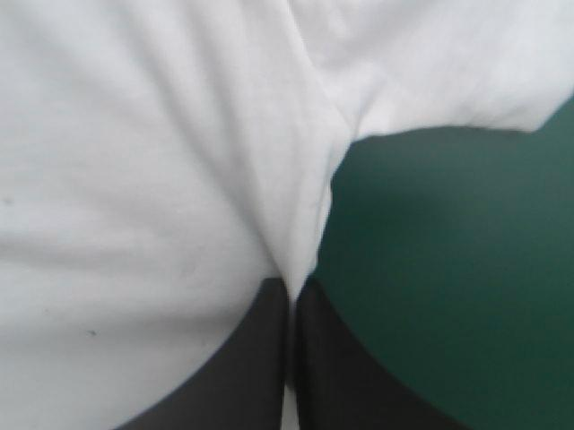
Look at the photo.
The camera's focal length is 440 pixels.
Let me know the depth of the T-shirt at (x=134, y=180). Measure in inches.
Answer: 5.4
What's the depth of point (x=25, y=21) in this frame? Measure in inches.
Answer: 5.0
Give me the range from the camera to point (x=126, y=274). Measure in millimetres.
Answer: 140
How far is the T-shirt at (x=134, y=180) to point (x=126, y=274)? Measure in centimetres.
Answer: 3.0
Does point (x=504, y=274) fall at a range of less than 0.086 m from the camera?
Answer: No.
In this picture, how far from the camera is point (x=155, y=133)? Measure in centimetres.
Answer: 13.3
